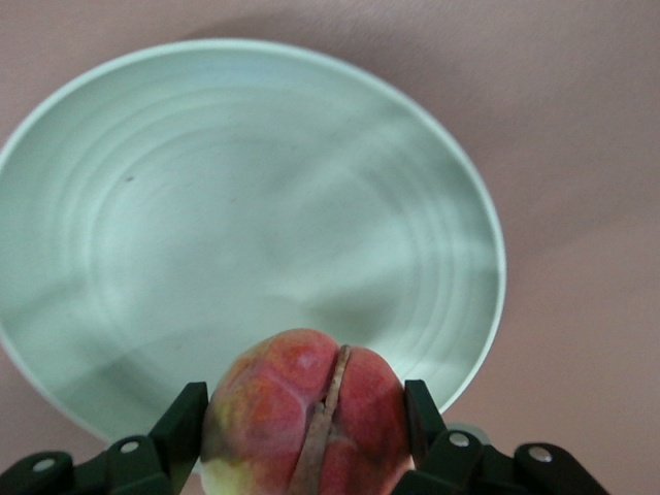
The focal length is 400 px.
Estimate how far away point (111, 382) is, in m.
0.211
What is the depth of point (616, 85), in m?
0.160
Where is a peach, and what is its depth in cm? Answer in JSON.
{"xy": [266, 417], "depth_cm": 11.9}
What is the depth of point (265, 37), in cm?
14.9
